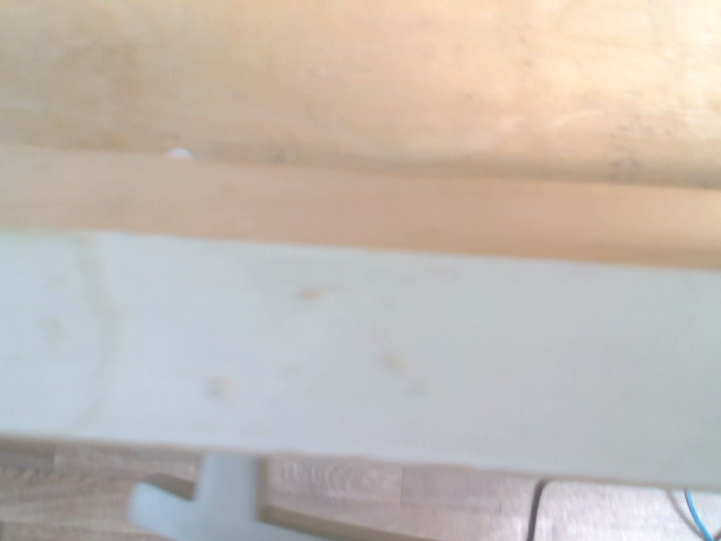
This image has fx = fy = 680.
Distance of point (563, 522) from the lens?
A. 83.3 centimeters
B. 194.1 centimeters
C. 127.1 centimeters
A. 83.3 centimeters
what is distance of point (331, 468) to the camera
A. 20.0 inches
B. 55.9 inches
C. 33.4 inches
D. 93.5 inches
C. 33.4 inches
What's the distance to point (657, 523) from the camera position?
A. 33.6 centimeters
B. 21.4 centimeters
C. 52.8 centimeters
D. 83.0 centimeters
D. 83.0 centimeters
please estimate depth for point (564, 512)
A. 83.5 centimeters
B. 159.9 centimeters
A. 83.5 centimeters
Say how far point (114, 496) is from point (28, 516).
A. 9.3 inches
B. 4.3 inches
B. 4.3 inches
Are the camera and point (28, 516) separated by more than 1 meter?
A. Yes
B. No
B. No
